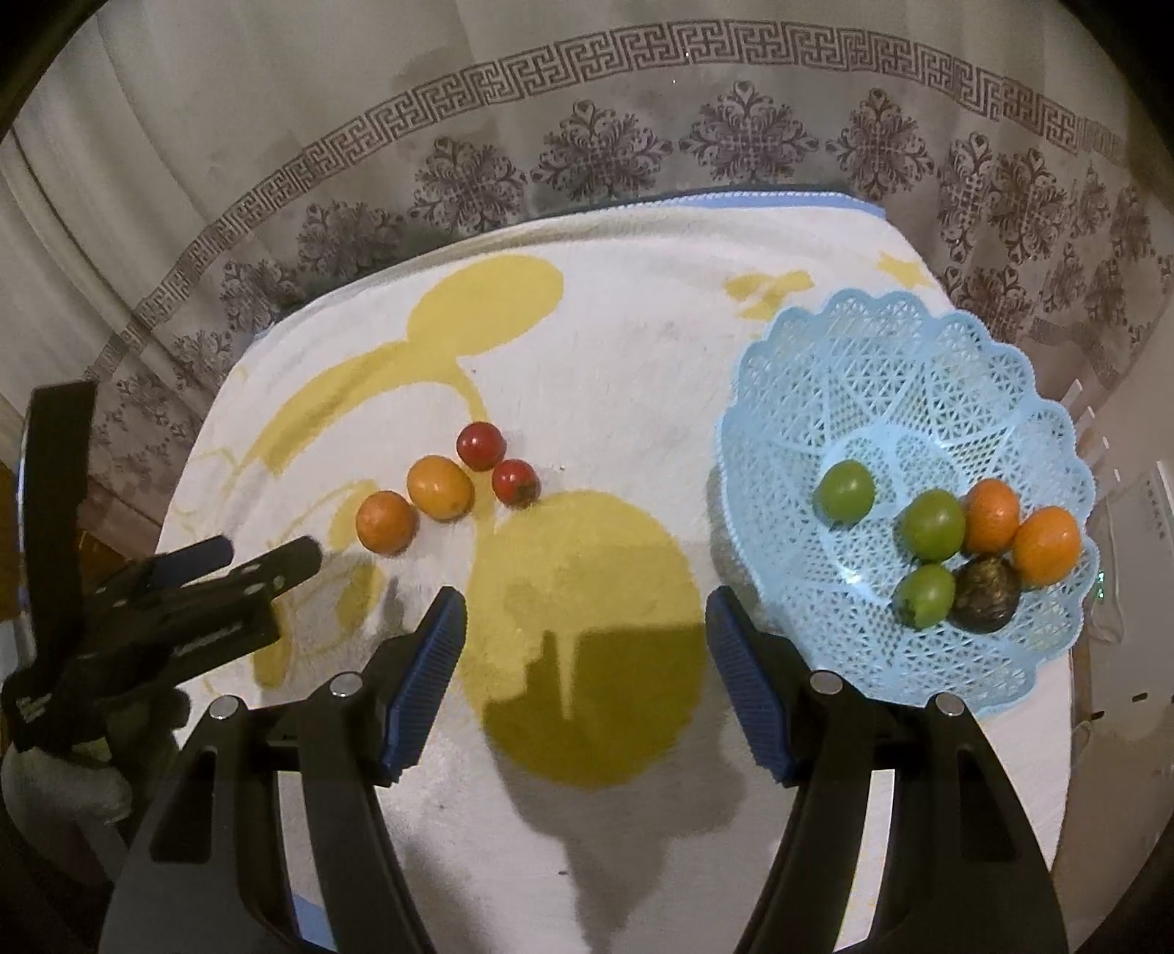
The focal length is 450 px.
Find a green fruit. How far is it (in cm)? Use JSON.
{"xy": [931, 528], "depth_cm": 16.0}
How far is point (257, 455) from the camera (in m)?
0.351
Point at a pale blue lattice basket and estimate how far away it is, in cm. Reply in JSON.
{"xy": [890, 385], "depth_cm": 21.1}
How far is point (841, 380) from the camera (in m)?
0.216
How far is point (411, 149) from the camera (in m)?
0.355
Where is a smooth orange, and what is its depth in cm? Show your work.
Pixel: (438, 485)
Endpoints: (419, 508), (460, 467)
Size in the image = √((460 − 419)² + (508 − 467)²) = 58 px
Actual size ≈ 3.5 cm
Depth = focal length × actual size ÷ size in the image = 450 × 3.5 ÷ 58 = 27.2 cm
